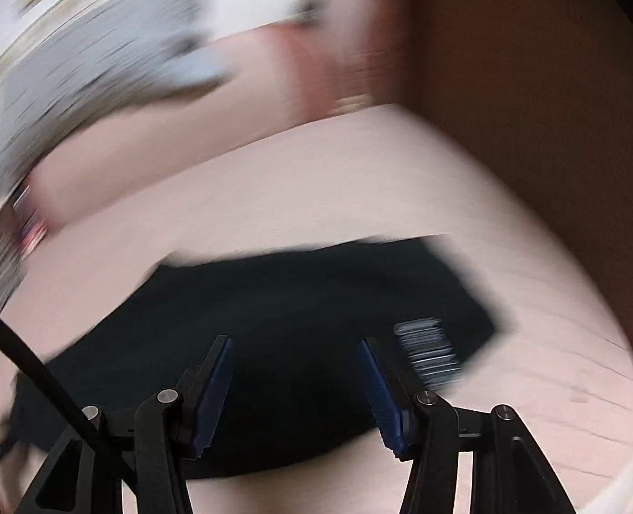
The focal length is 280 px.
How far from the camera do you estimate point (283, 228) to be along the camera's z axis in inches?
13.87

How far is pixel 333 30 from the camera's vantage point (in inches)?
18.52

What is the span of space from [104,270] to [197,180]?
0.235 meters

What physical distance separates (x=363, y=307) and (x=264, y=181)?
273mm

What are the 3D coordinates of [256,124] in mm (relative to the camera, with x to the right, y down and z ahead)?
(-114, -264, 502)

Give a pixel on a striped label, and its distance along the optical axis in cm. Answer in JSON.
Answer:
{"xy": [427, 356], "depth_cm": 21.9}

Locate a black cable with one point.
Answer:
(26, 356)

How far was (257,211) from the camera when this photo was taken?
38.1cm

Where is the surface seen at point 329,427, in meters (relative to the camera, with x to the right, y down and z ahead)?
(0.012, 0.135, 0.193)

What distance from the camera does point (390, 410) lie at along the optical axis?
0.073 m

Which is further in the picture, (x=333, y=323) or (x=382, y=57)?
(x=382, y=57)

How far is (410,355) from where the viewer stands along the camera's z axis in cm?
22.1

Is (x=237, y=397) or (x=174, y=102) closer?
(x=237, y=397)

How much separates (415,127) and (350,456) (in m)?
0.555

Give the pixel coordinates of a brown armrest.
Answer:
[526,91]

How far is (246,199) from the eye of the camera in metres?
0.404

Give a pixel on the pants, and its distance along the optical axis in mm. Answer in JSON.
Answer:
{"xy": [298, 319], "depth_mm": 252}

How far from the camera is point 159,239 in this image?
0.380 metres

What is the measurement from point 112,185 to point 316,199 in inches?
17.64

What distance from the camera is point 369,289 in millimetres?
267

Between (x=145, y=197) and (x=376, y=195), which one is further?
(x=145, y=197)
